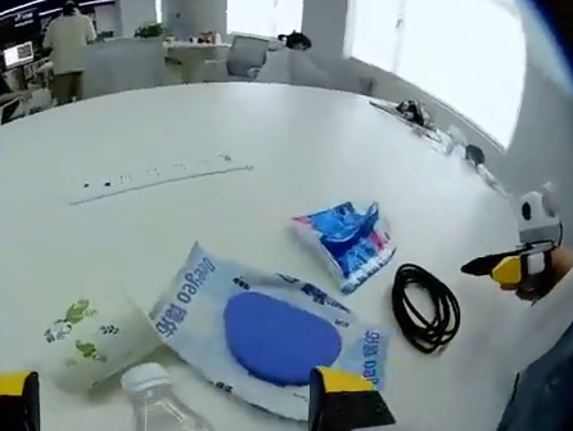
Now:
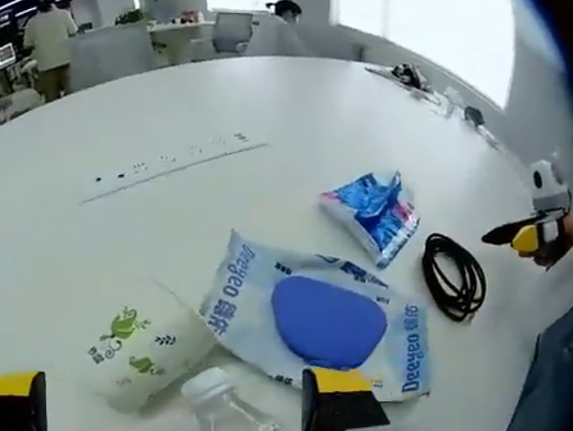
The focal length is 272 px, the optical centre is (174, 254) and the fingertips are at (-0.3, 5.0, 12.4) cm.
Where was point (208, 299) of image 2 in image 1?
[161, 302]
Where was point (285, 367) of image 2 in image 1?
[227, 375]
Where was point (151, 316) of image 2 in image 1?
[99, 307]
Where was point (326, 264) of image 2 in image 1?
[286, 283]
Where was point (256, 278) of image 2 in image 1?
[212, 289]
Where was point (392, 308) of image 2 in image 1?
[350, 332]
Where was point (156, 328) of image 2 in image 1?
[102, 318]
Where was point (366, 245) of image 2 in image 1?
[331, 269]
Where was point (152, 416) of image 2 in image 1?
[97, 403]
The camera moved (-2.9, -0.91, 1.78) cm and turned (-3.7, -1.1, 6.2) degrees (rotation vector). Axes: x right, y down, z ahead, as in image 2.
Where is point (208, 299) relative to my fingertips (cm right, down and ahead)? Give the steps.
Same point in image 1: (161, 302)
Lens distortion: small
Without the rotation = (161, 302) rotated by (3.7, 1.1, -6.2) degrees = (171, 285)
Disparity in x = 171 - 208 = -37 px
Pixels from centre = 171 - 174 = -3 px
Depth = (focal length * move right - pixels from centre * move ahead) / disparity = (272 * (-2.9) - (-3) * 1.78) / (-37) = (-788.8 - (-5.34)) / (-37) = -783.46 / (-37) = 21.2 cm
Right of the camera = (x - centre x) * depth / focal length = (208 - 174) * 21.2 / 272 = 2.6 cm
Down from the camera = (y - centre y) * depth / focal length = (299 - 254) * 21.2 / 272 = 3.5 cm
Offset = (right, down, depth) - fingertips = (2.6, 3.5, 21.2) - (-0.3, 5.0, 12.4) = (2.9, -1.5, 8.8) cm
Between the fingers? no
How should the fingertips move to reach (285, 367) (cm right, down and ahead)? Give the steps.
Same point in image 1: (227, 375)
Lens distortion: too large to triangulate
Depth: about 17.9 cm
Right of the camera: about 8.4 cm
Down from the camera: about 8.5 cm
Offset = (right, down, depth) - fingertips = (8.4, 8.5, 17.9) - (-0.3, 5.0, 12.4) = (8.7, 3.5, 5.5) cm
Between the fingers? no
